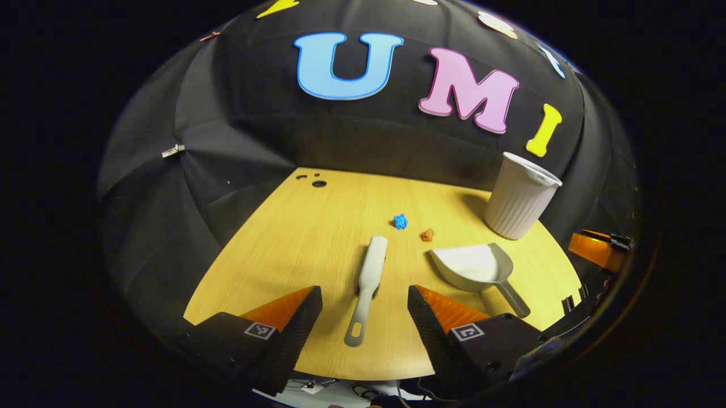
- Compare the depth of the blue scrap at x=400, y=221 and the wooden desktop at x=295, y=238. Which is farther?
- The blue scrap, by depth.
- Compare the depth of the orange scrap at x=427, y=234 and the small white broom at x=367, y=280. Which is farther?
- The orange scrap, by depth.
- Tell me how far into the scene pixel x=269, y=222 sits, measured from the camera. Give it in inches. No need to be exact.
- Estimated at 17 in.
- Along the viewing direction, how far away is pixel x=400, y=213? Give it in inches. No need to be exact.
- Approximately 19 in.
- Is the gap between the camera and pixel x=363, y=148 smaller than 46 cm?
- No.
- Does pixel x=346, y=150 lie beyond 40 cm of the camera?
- Yes.
